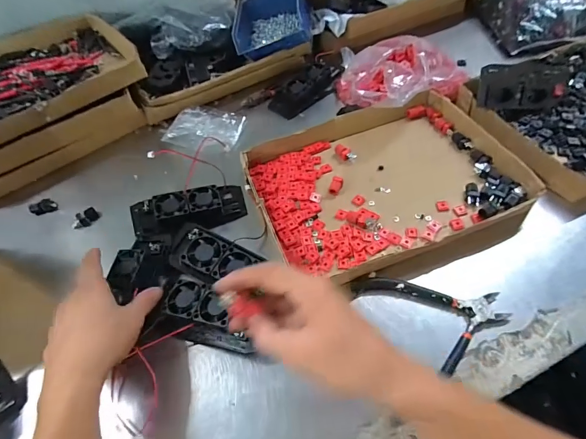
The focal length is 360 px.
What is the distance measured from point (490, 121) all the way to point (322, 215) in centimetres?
27.5

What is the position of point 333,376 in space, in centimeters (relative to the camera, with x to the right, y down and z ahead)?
(2.7, 10.2, 23.6)

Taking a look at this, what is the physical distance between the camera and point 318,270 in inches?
15.88

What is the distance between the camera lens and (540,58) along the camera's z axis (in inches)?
22.24

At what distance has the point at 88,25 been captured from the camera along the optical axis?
2.150ft

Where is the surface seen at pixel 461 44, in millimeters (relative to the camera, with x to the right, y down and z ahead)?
(385, -402, 827)

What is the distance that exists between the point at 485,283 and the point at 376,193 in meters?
0.16

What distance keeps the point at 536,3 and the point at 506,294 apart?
1.803 ft

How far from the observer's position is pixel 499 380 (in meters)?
0.33

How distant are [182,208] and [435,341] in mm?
318

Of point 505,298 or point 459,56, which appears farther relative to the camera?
point 459,56

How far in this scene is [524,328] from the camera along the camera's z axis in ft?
1.15

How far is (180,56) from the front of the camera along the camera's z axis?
0.62 m

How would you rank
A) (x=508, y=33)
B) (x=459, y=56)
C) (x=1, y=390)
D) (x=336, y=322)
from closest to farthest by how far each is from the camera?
(x=336, y=322)
(x=1, y=390)
(x=508, y=33)
(x=459, y=56)

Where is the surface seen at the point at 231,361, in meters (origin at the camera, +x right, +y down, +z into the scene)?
(-0.061, 0.142, 0.360)

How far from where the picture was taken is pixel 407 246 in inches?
16.10

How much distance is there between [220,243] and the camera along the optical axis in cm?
40.3

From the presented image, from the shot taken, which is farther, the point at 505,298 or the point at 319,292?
the point at 505,298

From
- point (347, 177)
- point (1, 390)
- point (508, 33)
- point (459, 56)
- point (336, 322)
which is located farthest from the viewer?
point (459, 56)

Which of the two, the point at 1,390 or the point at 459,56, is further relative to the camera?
the point at 459,56

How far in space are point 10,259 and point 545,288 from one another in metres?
0.66

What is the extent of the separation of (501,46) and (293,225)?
0.54 meters

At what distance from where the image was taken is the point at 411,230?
42.4 cm
